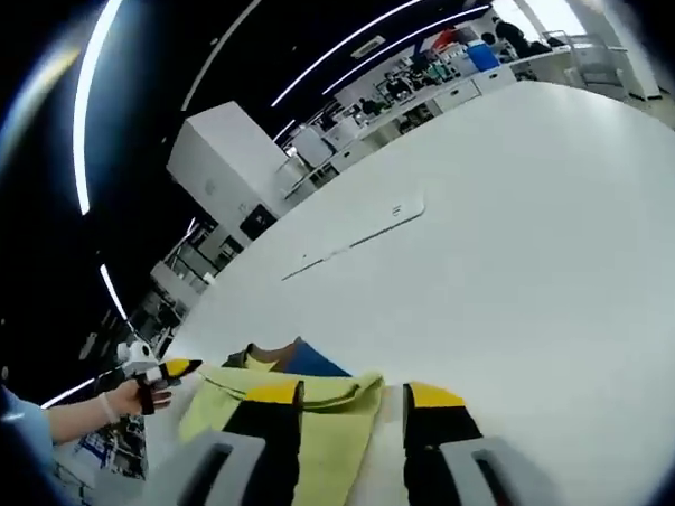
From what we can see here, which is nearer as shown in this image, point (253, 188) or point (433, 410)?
point (433, 410)

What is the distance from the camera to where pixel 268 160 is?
8.960 ft

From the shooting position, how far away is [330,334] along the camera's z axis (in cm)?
23.3

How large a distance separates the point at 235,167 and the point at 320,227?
2.35 m

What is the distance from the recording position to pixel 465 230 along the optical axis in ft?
0.68

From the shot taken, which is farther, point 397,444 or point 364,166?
point 364,166

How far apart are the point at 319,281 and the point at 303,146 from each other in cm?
206.4

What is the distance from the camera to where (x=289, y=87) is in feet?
12.47

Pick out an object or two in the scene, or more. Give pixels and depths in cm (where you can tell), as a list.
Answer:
- pale strip [353, 239]: 37.5 cm
- garment [305, 429]

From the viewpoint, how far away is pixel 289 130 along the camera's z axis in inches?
210.16

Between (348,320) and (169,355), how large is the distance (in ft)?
4.28

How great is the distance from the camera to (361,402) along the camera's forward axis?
0.13 metres

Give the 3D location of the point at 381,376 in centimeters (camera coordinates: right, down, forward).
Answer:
(3.0, 8.6, 14.6)

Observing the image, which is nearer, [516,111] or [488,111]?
[516,111]

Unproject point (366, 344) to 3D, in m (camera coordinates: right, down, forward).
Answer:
(0.024, 0.077, 0.189)

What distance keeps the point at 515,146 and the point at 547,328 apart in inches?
11.01

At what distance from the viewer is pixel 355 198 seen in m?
0.54

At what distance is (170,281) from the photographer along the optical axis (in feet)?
15.79
